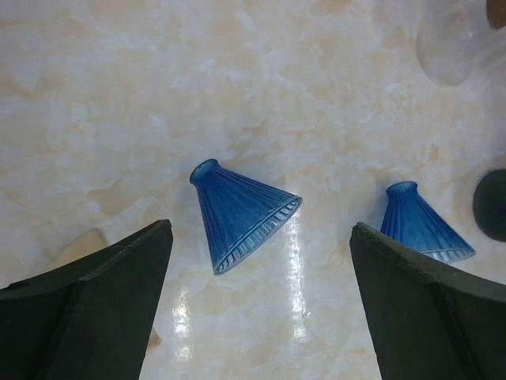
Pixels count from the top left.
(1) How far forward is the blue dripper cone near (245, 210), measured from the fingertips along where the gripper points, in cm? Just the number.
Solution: 6.0
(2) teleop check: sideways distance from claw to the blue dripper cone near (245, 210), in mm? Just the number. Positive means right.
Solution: -10
